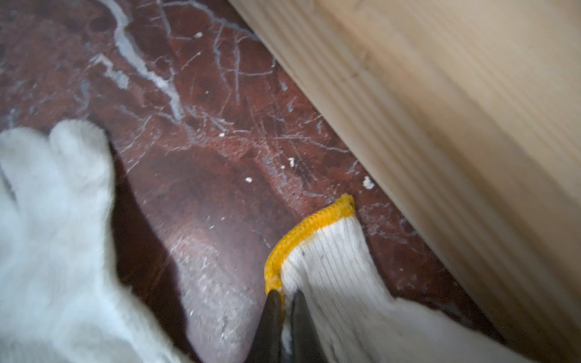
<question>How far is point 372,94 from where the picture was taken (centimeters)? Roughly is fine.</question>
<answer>It's roughly 7 cm from the lens.</answer>
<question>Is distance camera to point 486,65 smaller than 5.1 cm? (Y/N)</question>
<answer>N</answer>
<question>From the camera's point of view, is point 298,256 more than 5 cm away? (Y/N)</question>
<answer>Y</answer>
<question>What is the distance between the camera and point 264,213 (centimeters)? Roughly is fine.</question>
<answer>Looks like 11 cm.</answer>
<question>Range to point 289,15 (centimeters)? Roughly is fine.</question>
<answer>8 cm from the camera.</answer>
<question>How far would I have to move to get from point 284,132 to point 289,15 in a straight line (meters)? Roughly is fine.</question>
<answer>Roughly 0.05 m in a straight line.</answer>
